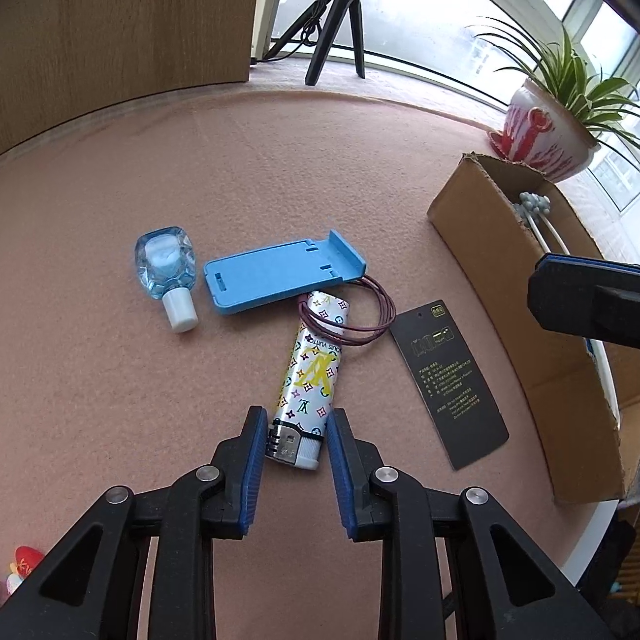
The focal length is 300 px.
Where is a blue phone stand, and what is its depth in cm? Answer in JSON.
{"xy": [280, 276], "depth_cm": 14.7}
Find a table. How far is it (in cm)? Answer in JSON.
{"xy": [74, 296], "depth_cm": 12.9}
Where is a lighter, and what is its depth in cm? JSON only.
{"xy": [312, 374], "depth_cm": 13.1}
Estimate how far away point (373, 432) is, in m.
0.134
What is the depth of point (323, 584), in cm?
10.2
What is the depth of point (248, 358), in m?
0.137
